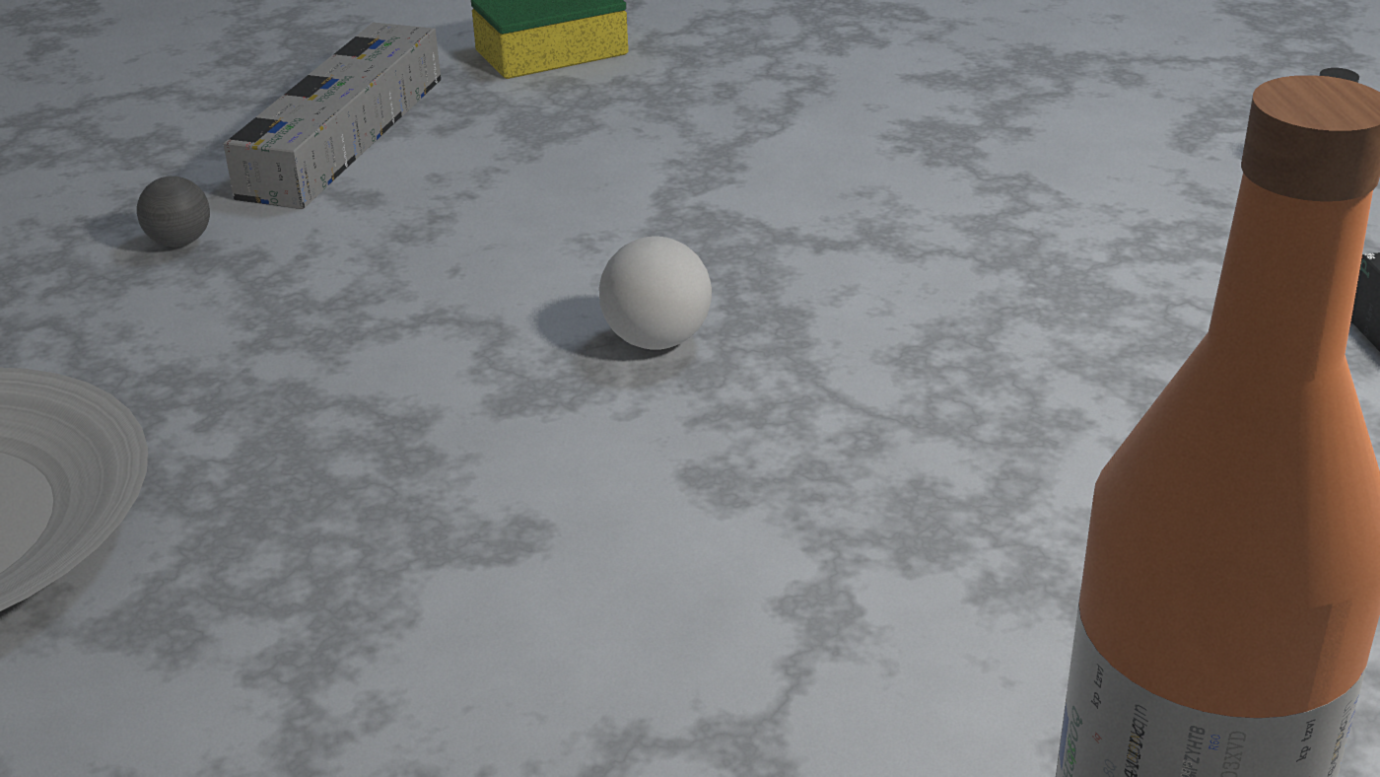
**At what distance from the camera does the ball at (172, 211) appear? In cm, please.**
Somewhere near 94.2 cm.

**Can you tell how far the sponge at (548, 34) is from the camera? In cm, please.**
Somewhere near 115.1 cm.

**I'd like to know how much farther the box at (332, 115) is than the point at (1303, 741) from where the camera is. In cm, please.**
Looks like 58.4 cm.

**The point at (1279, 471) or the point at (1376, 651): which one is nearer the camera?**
The point at (1279, 471) is in front.

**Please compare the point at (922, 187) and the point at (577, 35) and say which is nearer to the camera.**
It looks like the point at (922, 187) is nearer.

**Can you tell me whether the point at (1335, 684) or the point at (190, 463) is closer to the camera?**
It's the point at (1335, 684).

